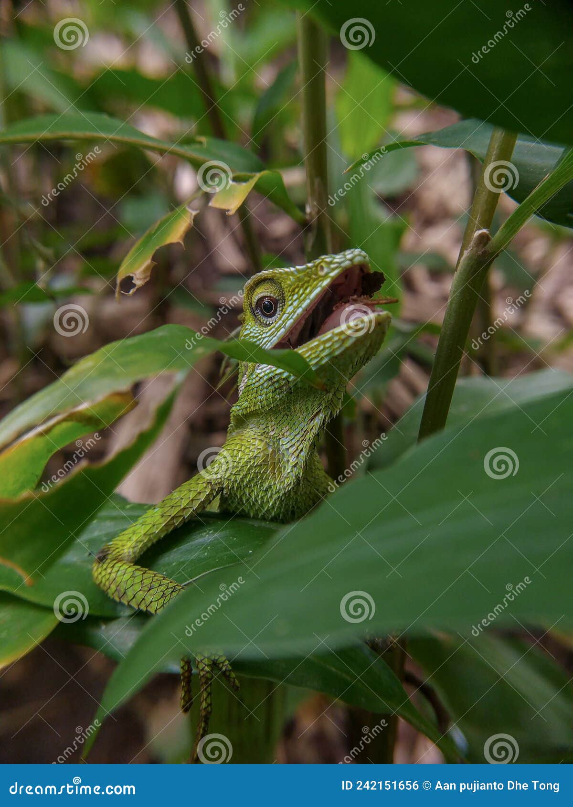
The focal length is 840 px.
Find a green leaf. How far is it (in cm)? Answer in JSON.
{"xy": [303, 672], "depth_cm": 13.5}
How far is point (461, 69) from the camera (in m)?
0.10
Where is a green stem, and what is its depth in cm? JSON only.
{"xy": [316, 182], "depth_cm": 17.0}
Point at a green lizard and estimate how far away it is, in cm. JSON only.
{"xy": [262, 431], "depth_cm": 16.9}
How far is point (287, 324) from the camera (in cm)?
16.4
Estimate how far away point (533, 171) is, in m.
0.14
